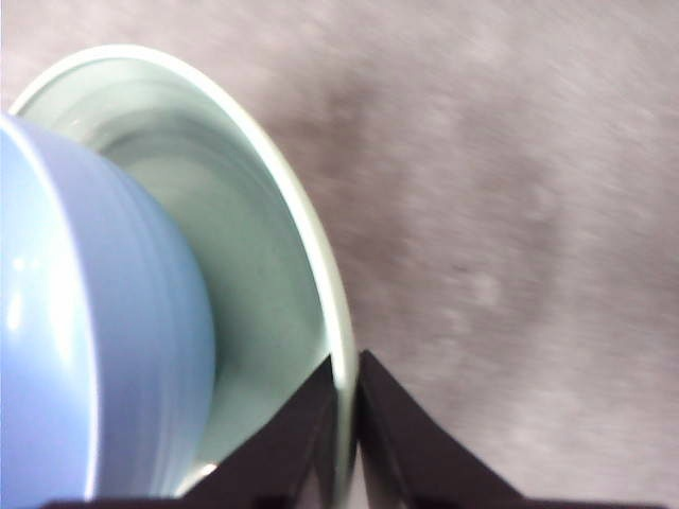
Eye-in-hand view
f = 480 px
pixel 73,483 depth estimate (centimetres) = 14.5
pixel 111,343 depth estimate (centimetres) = 9.7
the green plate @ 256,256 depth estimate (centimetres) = 14.0
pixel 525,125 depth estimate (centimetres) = 21.6
